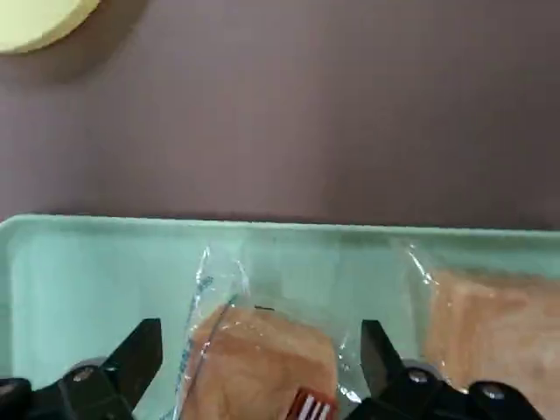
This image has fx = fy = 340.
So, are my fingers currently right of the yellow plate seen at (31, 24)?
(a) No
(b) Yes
b
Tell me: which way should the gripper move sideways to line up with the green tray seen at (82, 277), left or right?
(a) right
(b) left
b
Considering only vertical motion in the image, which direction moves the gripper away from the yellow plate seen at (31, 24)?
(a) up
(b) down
b
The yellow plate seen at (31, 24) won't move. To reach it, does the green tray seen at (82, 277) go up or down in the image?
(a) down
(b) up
b
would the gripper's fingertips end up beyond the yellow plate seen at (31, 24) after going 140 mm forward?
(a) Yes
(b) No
a
